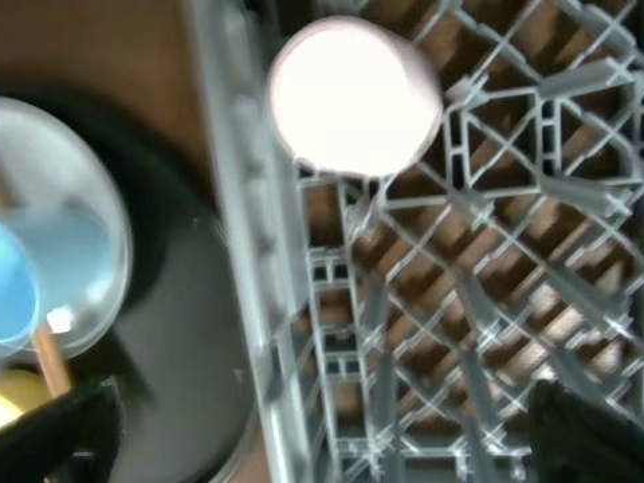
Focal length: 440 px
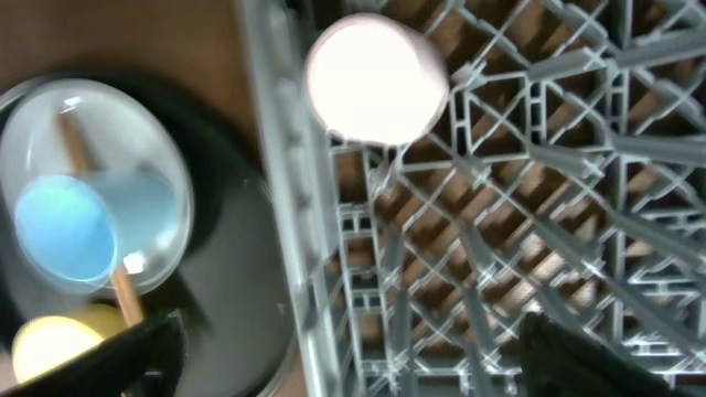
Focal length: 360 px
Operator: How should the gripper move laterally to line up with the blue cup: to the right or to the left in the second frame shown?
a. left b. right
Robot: a
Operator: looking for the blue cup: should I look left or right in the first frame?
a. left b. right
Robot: a
